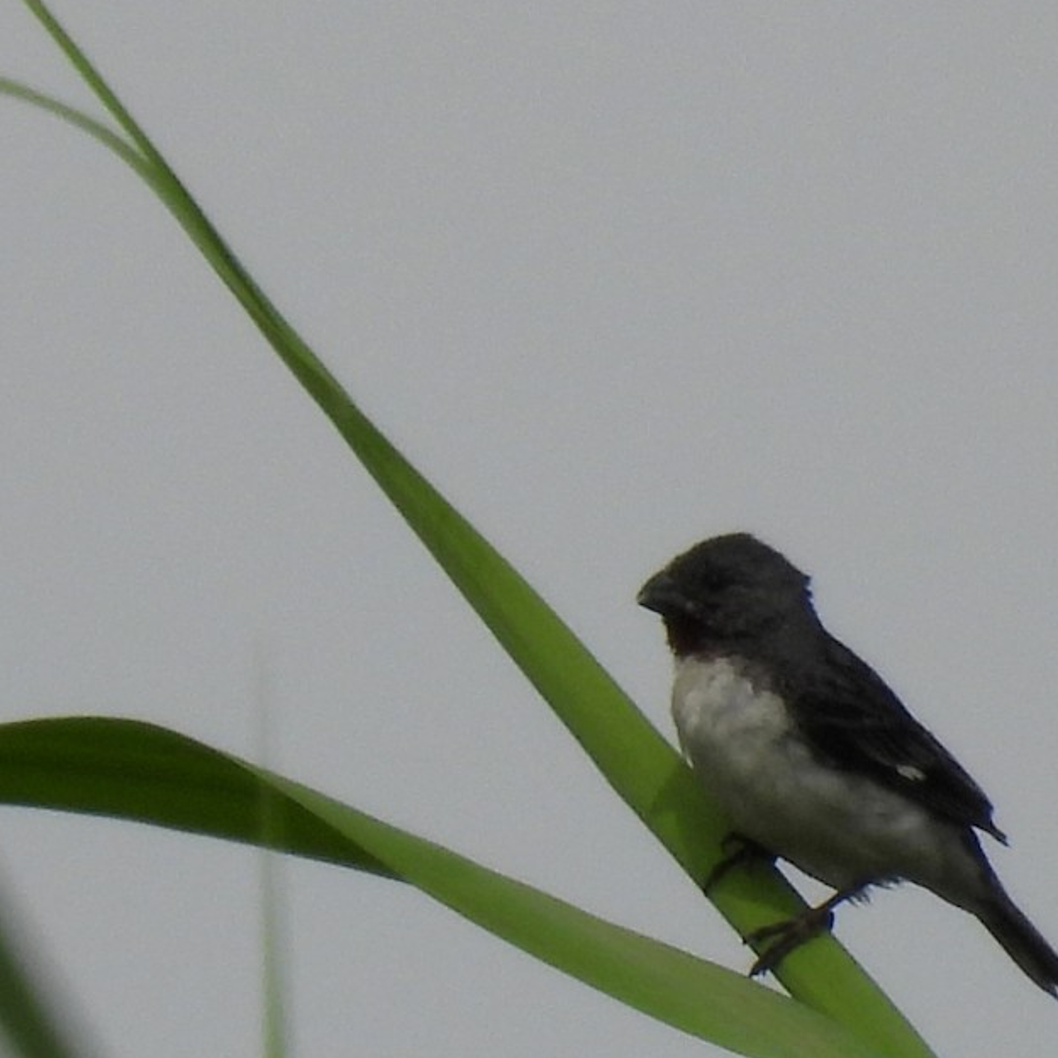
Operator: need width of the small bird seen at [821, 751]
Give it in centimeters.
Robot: 4.7cm
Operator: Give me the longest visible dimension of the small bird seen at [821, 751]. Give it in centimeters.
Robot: 10.2cm
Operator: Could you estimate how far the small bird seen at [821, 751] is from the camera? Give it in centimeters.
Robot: 67.8cm
